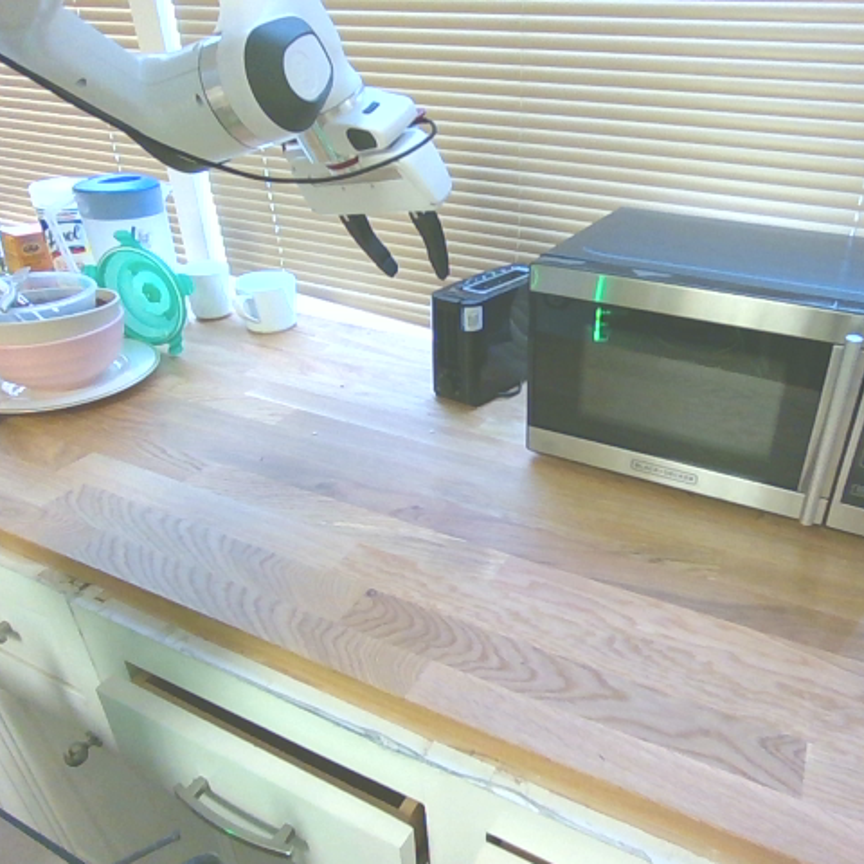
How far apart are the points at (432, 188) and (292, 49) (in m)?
0.18
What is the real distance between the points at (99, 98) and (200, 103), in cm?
7.4
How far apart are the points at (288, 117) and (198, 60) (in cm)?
8.2
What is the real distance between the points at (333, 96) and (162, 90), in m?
0.15
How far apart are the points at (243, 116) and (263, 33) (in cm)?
6.6
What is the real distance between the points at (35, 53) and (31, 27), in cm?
5.2
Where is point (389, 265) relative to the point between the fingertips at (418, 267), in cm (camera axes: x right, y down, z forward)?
-3.7, -0.5, 1.3
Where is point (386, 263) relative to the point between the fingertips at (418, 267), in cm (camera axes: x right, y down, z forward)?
-4.1, -0.6, 0.8
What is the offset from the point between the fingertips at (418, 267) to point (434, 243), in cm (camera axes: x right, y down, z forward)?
2.7, -1.1, -6.4
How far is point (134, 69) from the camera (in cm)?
59.5
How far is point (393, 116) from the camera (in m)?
0.68
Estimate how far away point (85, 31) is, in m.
0.55
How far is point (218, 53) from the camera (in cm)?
57.4
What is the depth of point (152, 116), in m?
0.61
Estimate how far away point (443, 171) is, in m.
0.72
